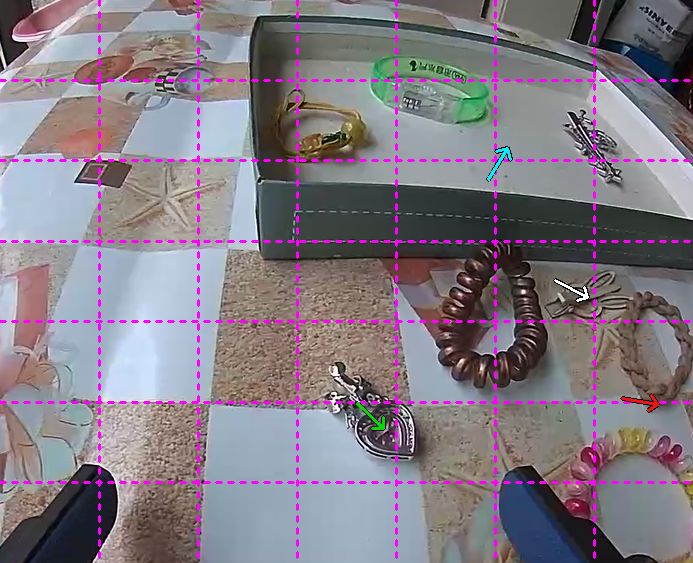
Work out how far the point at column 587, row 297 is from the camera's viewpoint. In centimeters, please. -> 18.5
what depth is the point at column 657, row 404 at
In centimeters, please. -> 15.5
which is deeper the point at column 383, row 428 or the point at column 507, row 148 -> point at column 507, row 148
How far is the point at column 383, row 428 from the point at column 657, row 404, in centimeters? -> 12.1
